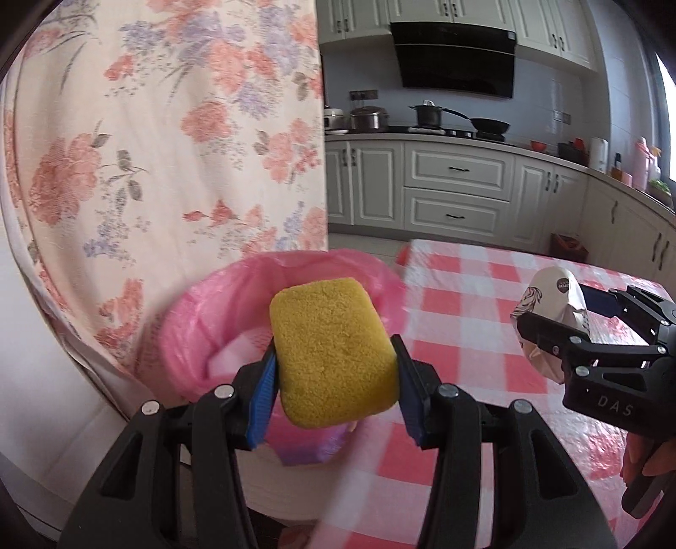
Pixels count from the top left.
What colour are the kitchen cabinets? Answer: White or pale grey
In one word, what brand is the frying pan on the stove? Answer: Unknown
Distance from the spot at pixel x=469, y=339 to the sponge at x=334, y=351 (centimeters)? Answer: 24.9 cm
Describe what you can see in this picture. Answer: Your gripper is holding a yellow sponge near a bin with a pink liner, beside a table with a checked cloth where another gripper holds a crumpled wrapper, with a floral curtain and a kitchen behind.
